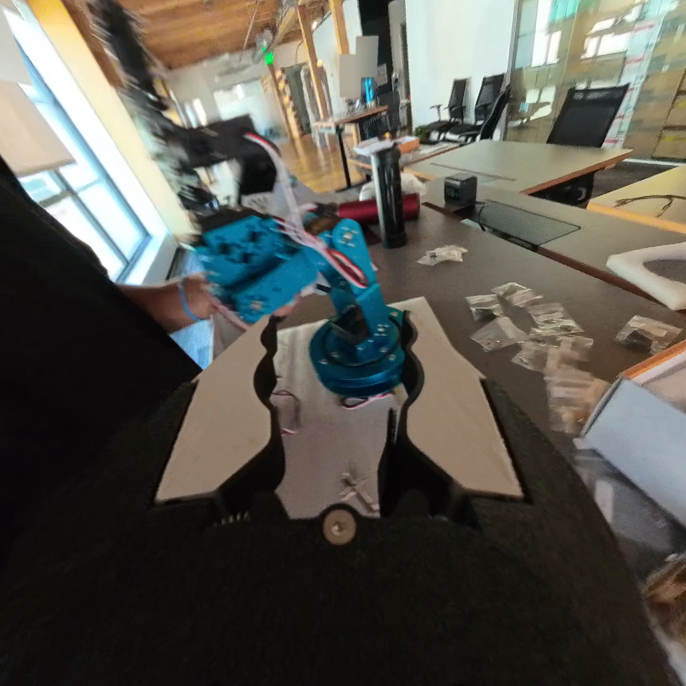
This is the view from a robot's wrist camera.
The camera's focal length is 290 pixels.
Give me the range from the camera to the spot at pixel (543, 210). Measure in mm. around 601mm
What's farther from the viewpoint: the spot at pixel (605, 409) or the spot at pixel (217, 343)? the spot at pixel (217, 343)
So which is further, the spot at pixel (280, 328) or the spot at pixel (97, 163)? the spot at pixel (97, 163)
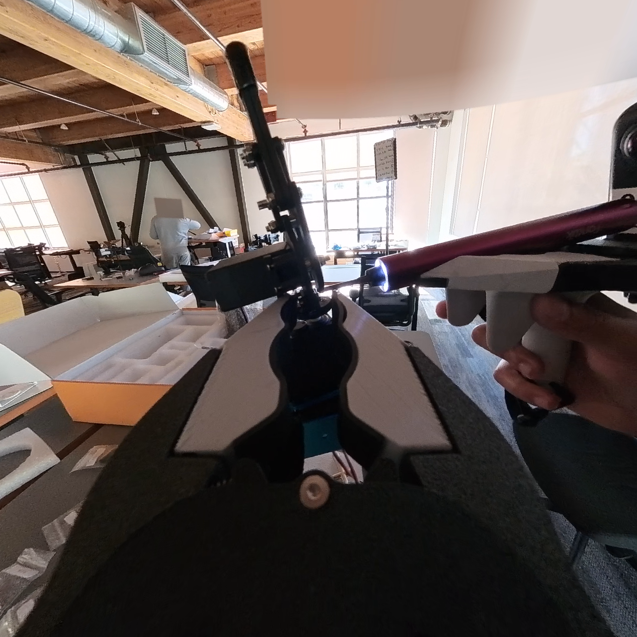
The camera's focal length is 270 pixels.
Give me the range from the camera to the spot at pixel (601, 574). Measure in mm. around 1001mm
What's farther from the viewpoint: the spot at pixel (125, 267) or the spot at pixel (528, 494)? the spot at pixel (125, 267)
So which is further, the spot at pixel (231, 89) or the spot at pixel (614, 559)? the spot at pixel (231, 89)
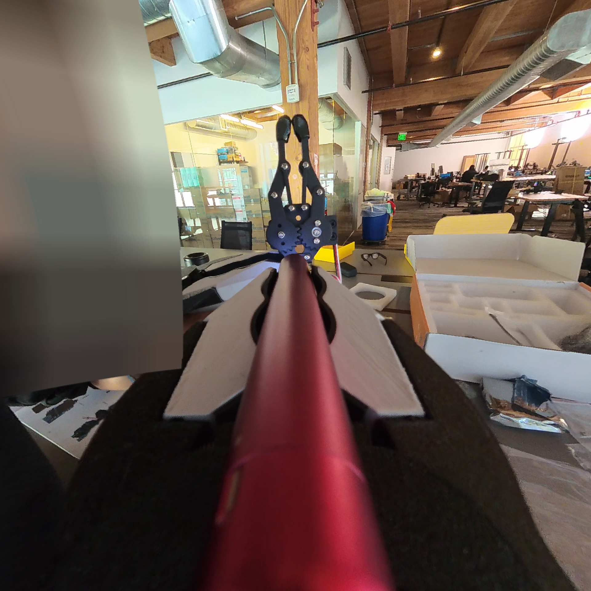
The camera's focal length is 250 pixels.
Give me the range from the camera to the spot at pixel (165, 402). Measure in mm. around 66mm
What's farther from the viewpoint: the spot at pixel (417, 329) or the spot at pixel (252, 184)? the spot at pixel (252, 184)
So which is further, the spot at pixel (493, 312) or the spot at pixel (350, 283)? the spot at pixel (350, 283)
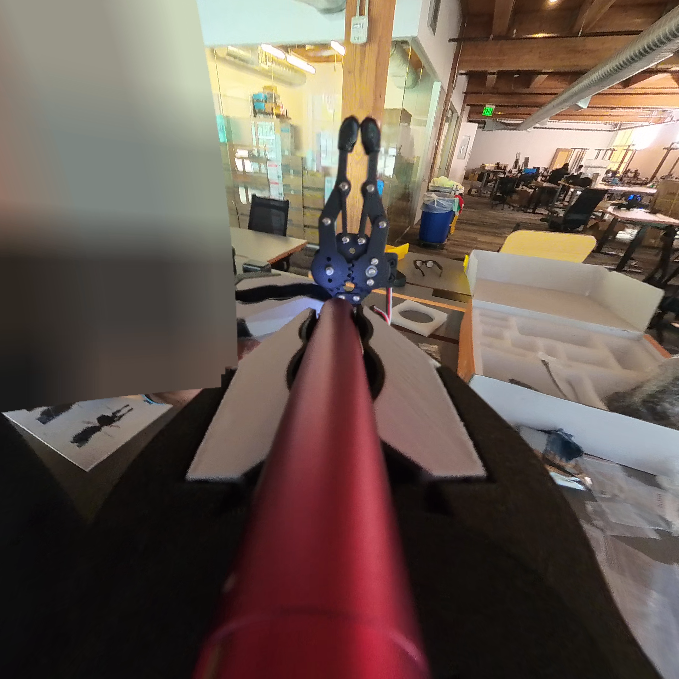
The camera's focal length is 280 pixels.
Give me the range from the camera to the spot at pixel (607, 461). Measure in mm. around 404mm
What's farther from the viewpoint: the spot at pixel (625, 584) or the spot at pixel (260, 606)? the spot at pixel (625, 584)
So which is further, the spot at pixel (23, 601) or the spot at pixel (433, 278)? the spot at pixel (433, 278)
